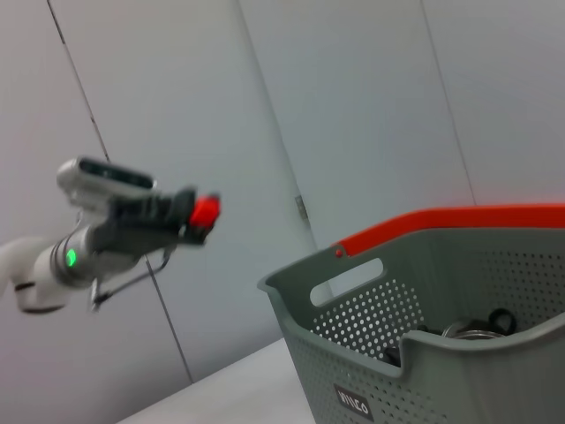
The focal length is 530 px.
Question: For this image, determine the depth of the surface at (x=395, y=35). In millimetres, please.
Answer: The depth of the surface at (x=395, y=35) is 660 millimeters.

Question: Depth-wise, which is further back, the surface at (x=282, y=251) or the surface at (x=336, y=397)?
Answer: From the camera's viewpoint, the farther of the surface at (x=282, y=251) and the surface at (x=336, y=397) is the surface at (x=282, y=251).

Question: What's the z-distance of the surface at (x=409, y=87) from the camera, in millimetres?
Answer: The estimated depth of the surface at (x=409, y=87) from the camera is 668 millimeters.

